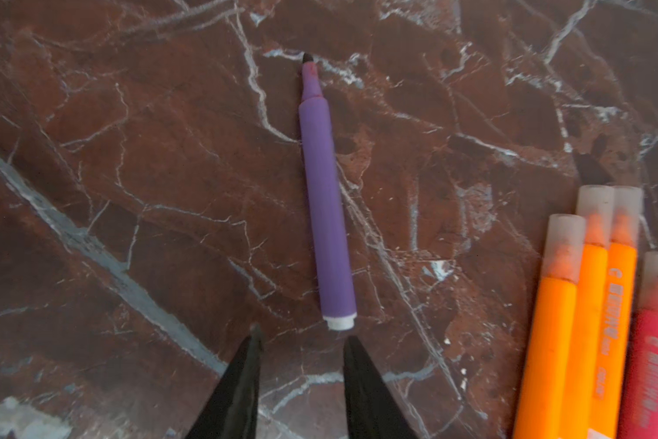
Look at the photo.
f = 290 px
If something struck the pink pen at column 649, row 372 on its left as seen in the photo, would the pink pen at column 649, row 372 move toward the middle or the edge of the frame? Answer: The edge
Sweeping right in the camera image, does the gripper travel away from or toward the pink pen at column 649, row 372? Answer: Toward
